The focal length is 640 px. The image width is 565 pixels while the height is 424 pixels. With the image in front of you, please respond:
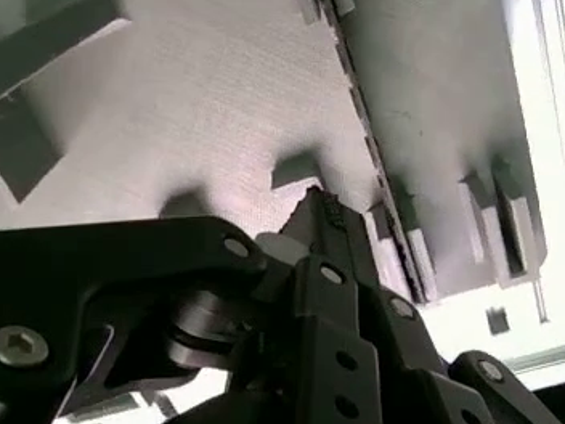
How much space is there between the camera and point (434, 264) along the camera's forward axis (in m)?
0.253

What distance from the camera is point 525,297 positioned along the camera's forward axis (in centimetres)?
26.5

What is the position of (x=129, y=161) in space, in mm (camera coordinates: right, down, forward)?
(-56, -18, 236)

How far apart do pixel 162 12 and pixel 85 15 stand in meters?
0.032

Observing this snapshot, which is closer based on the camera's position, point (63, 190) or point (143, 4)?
point (143, 4)

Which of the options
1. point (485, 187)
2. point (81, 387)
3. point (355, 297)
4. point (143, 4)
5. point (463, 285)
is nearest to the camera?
point (81, 387)

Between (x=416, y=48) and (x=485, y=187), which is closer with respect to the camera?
(x=416, y=48)

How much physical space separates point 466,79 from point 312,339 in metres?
0.151

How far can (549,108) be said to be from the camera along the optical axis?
0.749 feet

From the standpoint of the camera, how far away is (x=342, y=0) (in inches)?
7.32

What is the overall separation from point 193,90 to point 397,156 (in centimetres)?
7.6

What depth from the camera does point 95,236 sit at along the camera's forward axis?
0.104 m

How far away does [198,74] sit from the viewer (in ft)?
0.726

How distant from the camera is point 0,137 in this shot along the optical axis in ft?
0.673

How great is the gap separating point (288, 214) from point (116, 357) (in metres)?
0.136

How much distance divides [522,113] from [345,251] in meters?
0.115

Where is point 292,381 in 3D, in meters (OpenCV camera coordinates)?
(0.002, 0.024, 0.088)

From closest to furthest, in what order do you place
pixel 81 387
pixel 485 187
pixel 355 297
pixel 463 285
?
pixel 81 387
pixel 355 297
pixel 485 187
pixel 463 285

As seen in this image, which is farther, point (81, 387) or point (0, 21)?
point (0, 21)

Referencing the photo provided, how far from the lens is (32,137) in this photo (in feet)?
0.728

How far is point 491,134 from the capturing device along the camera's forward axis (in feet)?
0.748

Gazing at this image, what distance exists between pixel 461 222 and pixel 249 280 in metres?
0.149

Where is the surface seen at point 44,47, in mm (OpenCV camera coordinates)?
(-57, -39, 155)
